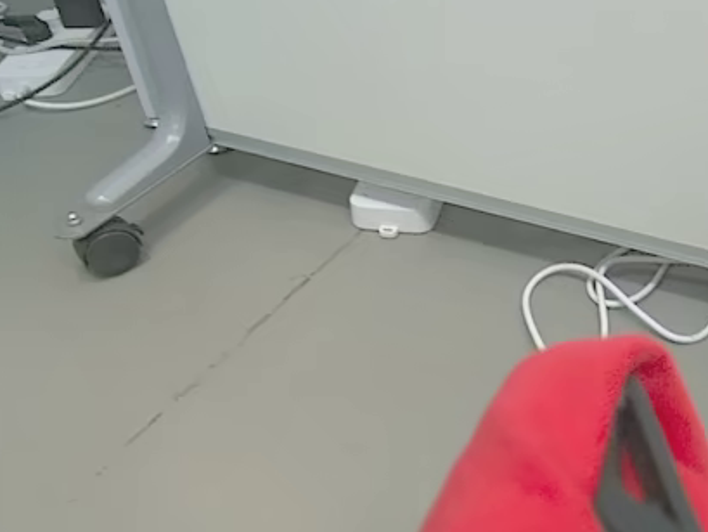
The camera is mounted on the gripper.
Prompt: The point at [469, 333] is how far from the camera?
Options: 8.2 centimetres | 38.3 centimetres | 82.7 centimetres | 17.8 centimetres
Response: 82.7 centimetres

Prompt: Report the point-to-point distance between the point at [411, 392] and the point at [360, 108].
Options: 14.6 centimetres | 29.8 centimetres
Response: 29.8 centimetres

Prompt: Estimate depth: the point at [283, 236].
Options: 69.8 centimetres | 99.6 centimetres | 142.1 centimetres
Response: 99.6 centimetres

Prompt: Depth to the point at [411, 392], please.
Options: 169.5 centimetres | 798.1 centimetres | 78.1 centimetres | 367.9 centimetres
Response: 78.1 centimetres

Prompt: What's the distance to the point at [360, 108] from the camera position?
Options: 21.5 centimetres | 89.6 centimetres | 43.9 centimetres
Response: 89.6 centimetres

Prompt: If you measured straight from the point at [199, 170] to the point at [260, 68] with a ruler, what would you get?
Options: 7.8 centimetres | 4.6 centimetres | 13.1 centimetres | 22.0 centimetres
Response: 22.0 centimetres

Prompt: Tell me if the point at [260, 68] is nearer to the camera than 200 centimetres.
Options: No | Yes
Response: Yes

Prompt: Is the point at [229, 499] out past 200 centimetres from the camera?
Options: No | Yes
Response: No

